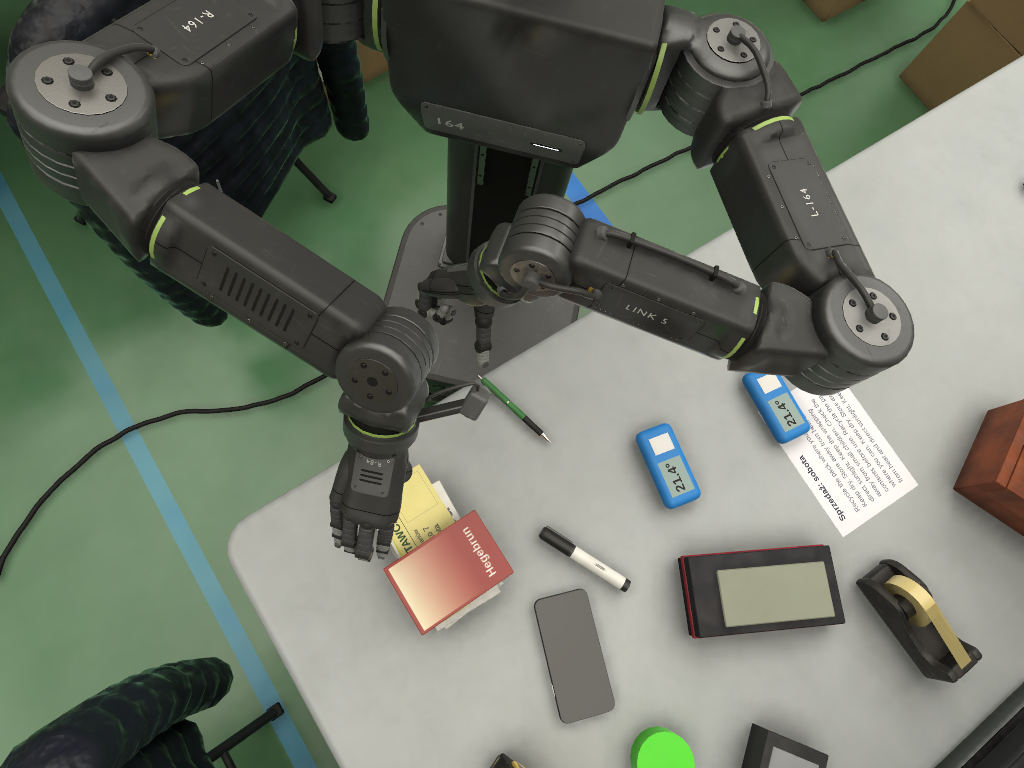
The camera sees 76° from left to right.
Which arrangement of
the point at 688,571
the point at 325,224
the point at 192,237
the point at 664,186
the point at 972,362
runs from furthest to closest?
the point at 664,186 → the point at 325,224 → the point at 972,362 → the point at 688,571 → the point at 192,237

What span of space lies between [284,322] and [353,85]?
3.869 feet

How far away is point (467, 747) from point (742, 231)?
2.225ft

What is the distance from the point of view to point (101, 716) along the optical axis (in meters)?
0.74

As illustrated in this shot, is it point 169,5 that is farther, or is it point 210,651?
point 210,651

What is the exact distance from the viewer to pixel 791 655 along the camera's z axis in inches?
34.20

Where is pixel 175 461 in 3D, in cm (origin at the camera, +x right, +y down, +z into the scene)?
(-81.1, 18.7, 156.8)

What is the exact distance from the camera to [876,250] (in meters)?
1.07

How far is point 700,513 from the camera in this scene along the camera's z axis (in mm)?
911

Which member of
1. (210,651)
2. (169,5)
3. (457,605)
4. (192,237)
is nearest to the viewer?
(192,237)

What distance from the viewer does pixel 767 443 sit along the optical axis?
37.48 inches

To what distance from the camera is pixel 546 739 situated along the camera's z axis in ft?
2.65

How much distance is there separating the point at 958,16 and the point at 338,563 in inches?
90.42

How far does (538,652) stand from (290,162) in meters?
1.19

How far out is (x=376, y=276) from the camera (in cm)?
176.2

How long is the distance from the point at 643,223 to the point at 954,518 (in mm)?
1188

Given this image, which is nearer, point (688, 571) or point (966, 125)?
point (688, 571)

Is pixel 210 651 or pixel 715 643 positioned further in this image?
pixel 210 651

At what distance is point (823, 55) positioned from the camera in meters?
2.16

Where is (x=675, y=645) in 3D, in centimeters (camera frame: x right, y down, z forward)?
(21.5, 34.4, 85.7)

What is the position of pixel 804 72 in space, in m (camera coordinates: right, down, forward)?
(0.956, -1.018, 2.128)

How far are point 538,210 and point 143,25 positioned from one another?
35.2 cm

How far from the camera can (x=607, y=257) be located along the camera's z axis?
55.2 centimetres
